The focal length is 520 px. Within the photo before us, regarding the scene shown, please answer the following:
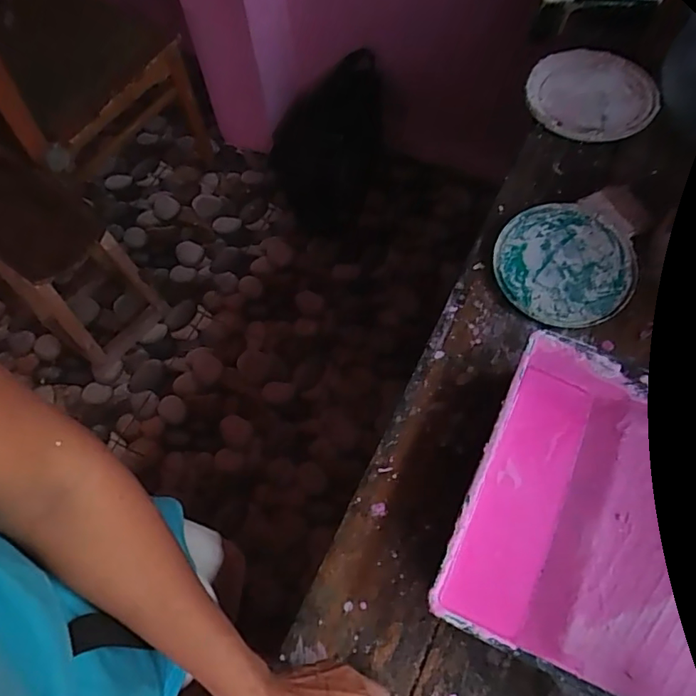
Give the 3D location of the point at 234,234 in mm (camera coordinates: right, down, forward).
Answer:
(-350, -350, 1616)

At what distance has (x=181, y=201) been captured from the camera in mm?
1648

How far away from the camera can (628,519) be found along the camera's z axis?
1.546 feet

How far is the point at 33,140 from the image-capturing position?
113.0 centimetres

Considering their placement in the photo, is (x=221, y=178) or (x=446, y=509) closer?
(x=446, y=509)

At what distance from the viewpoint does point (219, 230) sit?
162.7 cm

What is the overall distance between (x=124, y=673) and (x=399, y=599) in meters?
0.243

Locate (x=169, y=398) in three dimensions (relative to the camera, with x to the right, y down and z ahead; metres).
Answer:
(-0.461, 0.130, 1.356)

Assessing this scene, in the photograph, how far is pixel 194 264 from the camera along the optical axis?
153.1cm

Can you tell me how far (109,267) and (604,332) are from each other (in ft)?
4.311

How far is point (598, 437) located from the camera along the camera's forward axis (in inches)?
20.62

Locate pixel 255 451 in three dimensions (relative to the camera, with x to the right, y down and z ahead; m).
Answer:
(-0.227, 0.253, 1.280)

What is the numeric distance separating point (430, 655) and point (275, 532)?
0.789 metres

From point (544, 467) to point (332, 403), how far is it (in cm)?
84.6

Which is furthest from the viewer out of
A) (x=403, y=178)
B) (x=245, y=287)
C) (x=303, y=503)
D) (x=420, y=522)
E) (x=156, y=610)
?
(x=403, y=178)

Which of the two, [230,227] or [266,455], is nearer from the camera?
[266,455]

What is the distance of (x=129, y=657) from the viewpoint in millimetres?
345

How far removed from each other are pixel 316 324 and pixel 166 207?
63.0cm

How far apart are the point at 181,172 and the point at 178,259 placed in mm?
337

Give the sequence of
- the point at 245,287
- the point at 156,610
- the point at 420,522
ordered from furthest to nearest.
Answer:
the point at 245,287
the point at 420,522
the point at 156,610

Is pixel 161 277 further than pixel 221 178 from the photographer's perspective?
No

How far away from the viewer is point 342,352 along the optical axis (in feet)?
4.569

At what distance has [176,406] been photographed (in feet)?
4.431
